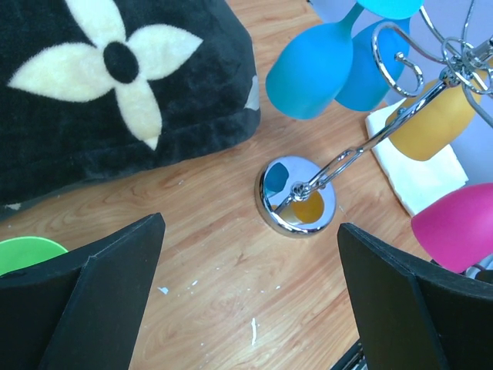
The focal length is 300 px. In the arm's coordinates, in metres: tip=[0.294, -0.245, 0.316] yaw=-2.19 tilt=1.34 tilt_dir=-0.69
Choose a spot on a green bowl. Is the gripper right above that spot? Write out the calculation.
Green bowl: pixel (21, 252)
Spot straight below the gripper: (183, 293)
Error right in the image ≈ -0.149 m
Error up in the image ≈ 0.006 m
Image right, in the arm's axes = (cos(yaw), sin(yaw)) = (cos(-2.19), sin(-2.19)) = (-0.580, -0.814)
Image up, in the arm's axes = (-sin(yaw), cos(yaw)) = (0.814, -0.580)
Move = error right × image right + error up × image up = -0.149 × (-0.580, -0.814) + 0.006 × (0.814, -0.580) = (0.091, 0.118) m
Goal = tip + move = (0.294, -0.245) + (0.091, 0.118) = (0.385, -0.127) m
Distance to move = √(0.091² + 0.118²) = 0.149 m
Lined up (within 0.02 m)? 0.149 ≥ 0.02, so no
